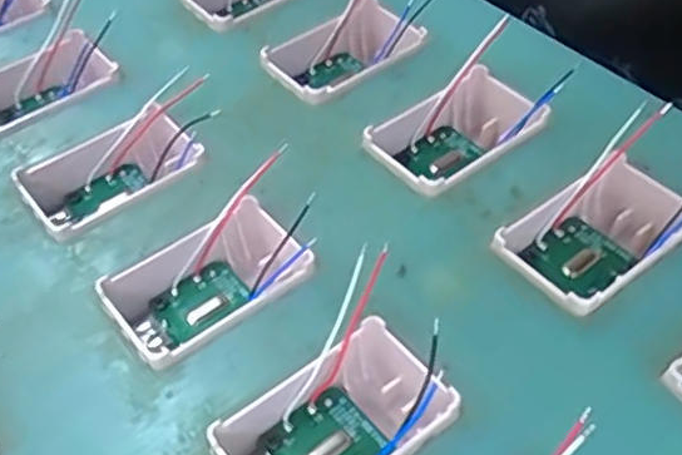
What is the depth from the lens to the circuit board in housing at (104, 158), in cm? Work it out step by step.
Edge pixels: (17, 191), (208, 77)
Actual span across the view ≈ 4.2 cm
Span in the image = √((208 − 17)² + (191 − 77)²) = 222 px
Focal length ≈ 740 px
Distance from the camera = focal length × actual span ÷ span in the image = 740 × 4.2 ÷ 222 = 14.0 cm
